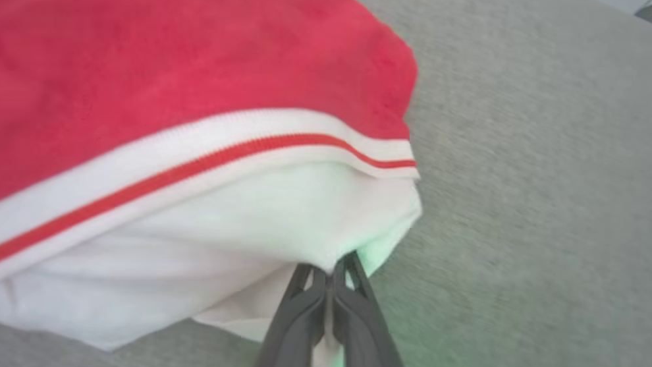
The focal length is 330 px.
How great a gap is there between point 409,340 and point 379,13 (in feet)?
0.525

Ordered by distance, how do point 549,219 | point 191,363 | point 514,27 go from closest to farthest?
point 191,363, point 549,219, point 514,27

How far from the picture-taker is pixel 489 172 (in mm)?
148

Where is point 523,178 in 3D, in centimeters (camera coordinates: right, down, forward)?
(9.1, -0.2, 15.0)

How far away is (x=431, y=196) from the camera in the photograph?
0.462ft

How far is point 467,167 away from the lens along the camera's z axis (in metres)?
0.148

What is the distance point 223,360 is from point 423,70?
0.155 m

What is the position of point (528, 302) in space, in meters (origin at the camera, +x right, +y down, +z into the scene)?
(0.083, 0.049, 0.132)

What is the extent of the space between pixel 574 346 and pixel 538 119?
0.104 meters

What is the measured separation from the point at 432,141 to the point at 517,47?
0.085m

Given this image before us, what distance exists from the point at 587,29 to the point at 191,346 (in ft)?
0.887

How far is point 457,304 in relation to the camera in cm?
12.8

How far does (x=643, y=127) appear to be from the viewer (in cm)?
17.3

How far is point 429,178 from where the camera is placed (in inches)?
5.63

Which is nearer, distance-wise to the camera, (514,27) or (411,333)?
(411,333)

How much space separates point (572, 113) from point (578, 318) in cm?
10.1

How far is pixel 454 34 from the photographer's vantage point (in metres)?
0.177

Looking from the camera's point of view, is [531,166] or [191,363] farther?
[531,166]

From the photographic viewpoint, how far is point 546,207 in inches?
5.77

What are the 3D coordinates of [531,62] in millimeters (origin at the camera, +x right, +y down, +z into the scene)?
(111, -66, 177)

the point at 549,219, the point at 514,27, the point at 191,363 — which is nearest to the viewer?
the point at 191,363

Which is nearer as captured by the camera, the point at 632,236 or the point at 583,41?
the point at 632,236

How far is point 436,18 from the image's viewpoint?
0.180 metres
